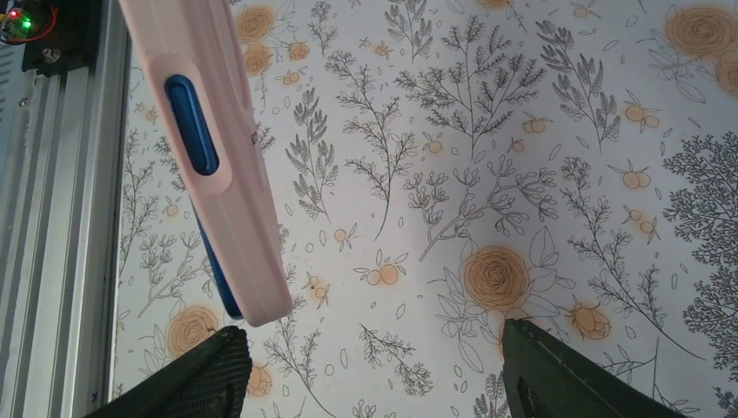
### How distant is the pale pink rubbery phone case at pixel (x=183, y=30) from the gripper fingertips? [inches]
Approx. 3.2in

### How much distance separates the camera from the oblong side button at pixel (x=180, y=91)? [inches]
Approx. 2.8in

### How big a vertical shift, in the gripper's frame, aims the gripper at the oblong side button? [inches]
2.4in up

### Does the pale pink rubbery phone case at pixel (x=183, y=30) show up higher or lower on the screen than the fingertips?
Higher

